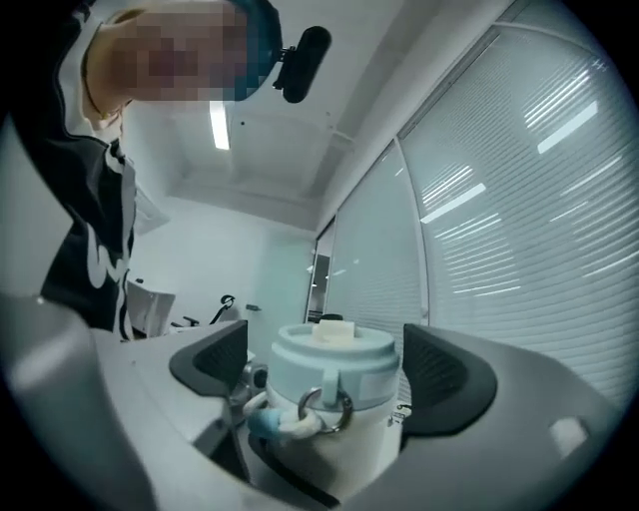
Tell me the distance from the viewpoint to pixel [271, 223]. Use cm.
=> 251.9 cm
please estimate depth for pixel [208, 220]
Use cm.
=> 217.5 cm
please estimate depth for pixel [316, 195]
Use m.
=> 3.008 m
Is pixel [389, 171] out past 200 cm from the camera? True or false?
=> false
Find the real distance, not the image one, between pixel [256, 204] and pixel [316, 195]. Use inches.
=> 47.6 in
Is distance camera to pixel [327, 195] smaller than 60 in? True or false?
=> false
